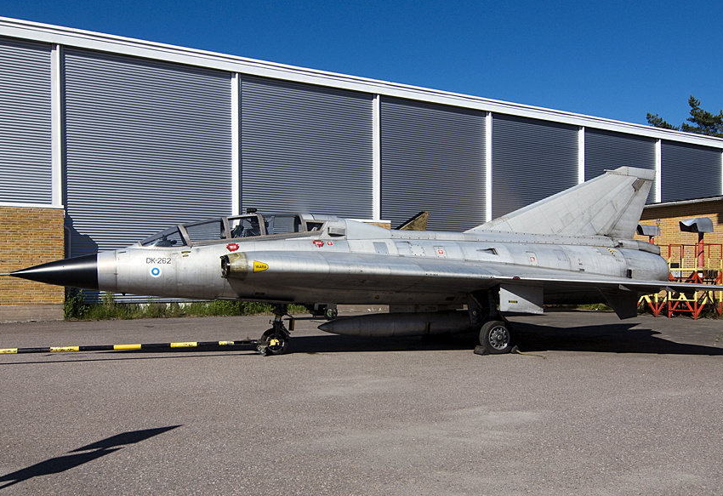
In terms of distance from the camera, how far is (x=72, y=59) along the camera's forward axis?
66.0 feet

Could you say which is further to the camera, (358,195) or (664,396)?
(358,195)

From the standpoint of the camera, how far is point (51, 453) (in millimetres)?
4678

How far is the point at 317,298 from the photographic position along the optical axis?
33.5 feet

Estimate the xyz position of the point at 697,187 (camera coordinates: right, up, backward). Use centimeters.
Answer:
(1910, 344, -3267)

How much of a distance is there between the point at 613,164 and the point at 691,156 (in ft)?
20.1

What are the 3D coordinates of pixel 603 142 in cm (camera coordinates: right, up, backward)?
(1244, 542, -2967)

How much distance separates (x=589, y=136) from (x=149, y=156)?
2096cm

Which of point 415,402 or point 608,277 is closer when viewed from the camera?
point 415,402

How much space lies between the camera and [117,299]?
20.0m

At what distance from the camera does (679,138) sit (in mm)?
31737

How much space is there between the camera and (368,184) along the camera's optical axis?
24.5 metres

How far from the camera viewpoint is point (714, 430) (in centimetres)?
521

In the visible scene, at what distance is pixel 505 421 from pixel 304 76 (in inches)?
783

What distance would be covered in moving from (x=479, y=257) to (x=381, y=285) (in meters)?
2.32

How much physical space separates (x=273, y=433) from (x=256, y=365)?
3994mm

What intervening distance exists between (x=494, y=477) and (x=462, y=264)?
6983mm

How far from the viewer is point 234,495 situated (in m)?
3.72

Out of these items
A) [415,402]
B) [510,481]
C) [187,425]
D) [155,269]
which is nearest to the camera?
[510,481]

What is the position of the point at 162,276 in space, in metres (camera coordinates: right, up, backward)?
(-3.15, -0.46, -9.33)

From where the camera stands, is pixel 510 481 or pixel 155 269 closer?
pixel 510 481

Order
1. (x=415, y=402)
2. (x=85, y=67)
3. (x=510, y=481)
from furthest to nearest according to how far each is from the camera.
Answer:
(x=85, y=67) > (x=415, y=402) > (x=510, y=481)

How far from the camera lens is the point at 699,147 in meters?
32.8
